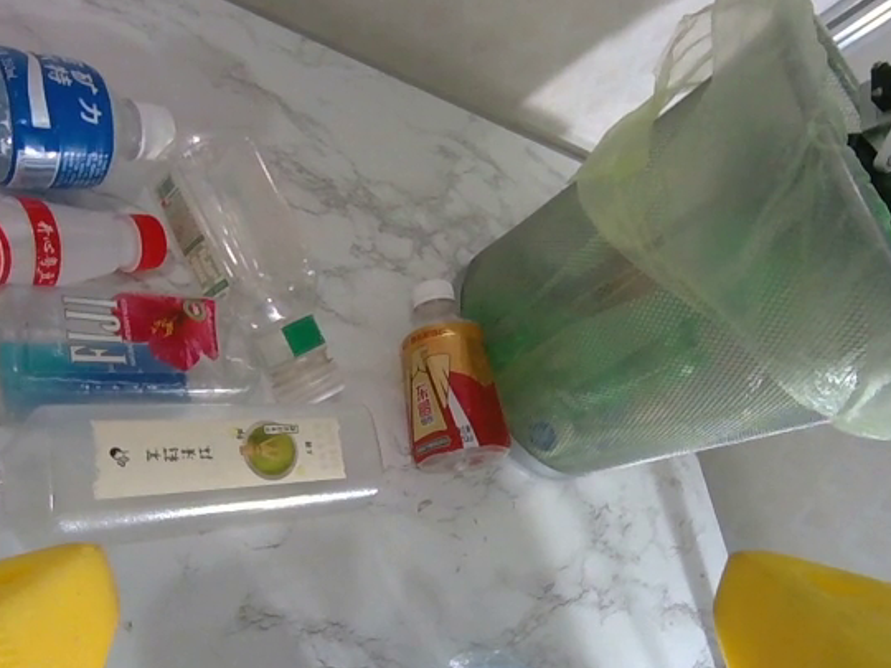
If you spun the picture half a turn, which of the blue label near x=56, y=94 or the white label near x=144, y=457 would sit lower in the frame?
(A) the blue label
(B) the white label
(A)
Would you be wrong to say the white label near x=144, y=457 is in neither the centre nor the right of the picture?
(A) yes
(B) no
(B)
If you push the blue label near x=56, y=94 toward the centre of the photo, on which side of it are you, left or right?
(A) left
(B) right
(A)
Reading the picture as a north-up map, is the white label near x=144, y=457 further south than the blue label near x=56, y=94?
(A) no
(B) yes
(B)
